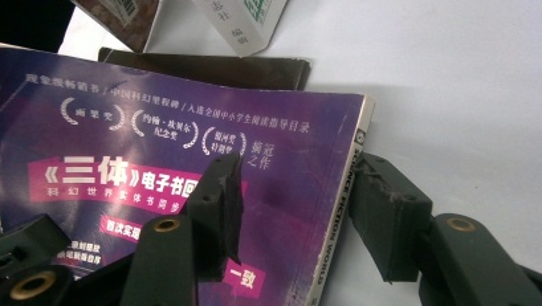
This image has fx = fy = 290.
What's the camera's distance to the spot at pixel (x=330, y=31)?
about 5 inches
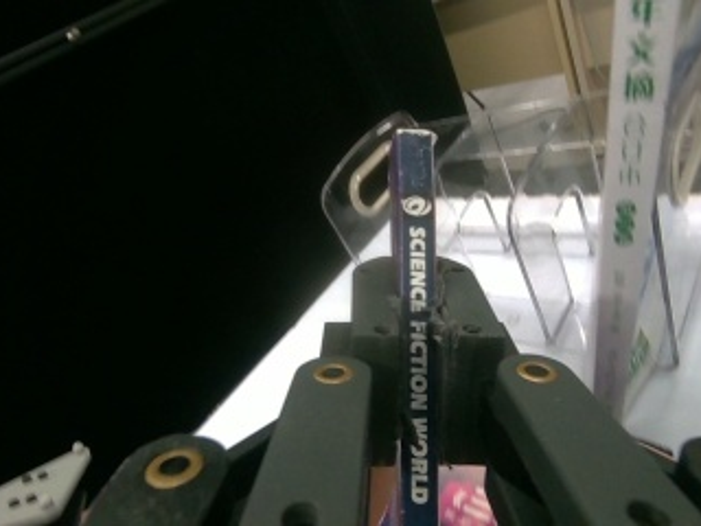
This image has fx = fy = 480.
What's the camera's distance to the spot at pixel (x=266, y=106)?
about 53 inches
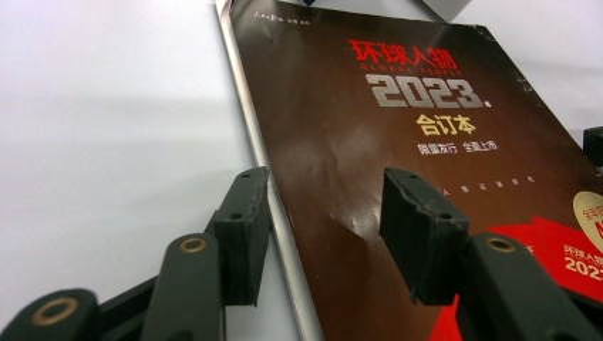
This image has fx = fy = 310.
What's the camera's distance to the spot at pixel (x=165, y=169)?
about 4 inches
